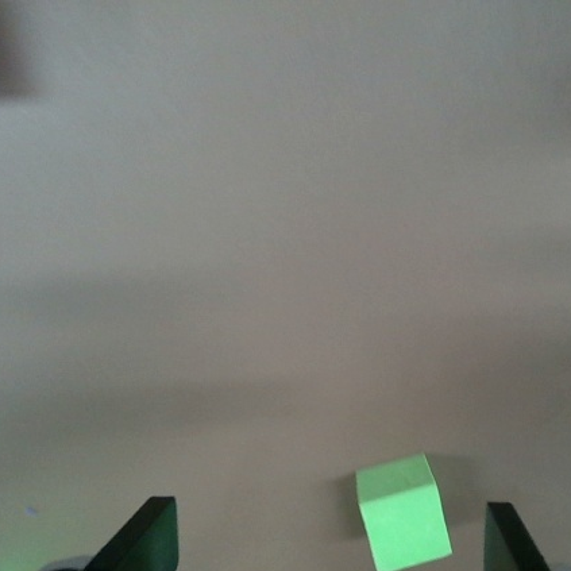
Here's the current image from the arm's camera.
<question>Looking down the gripper's axis, how far ahead of the tips is the green block (cm)? Roughly is fine.</question>
<answer>~22 cm</answer>
<question>left or right of the jaws: the green block</question>
<answer>right</answer>
